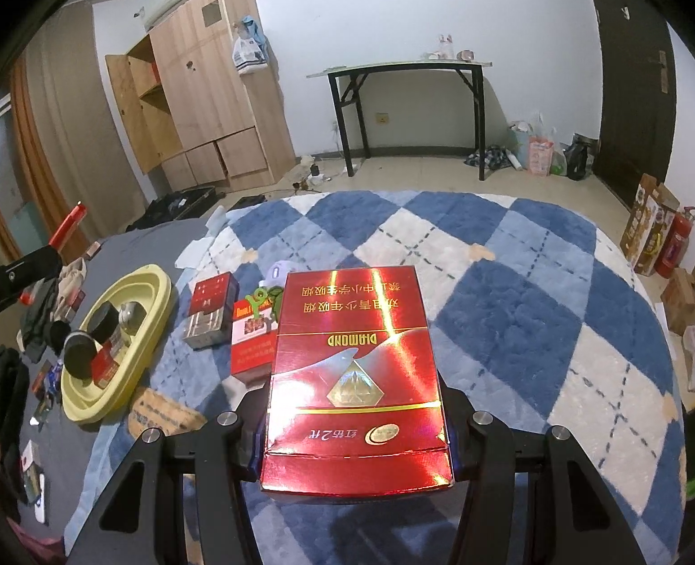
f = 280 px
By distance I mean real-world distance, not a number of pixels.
- distance from pixel (263, 369) to pixel (161, 227): 1.9 ft.
- lens-to-pixel (568, 138) distance: 4.4 ft.
- sensor-to-pixel (263, 369) distance: 0.8 ft.
- farther item, pixel (325, 177) vs pixel (474, 524): Pixel (325, 177).
